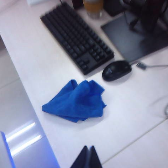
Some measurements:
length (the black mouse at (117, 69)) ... 0.109 m
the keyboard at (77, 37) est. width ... 0.135 m
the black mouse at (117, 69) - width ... 0.061 m
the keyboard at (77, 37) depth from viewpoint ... 0.633 m
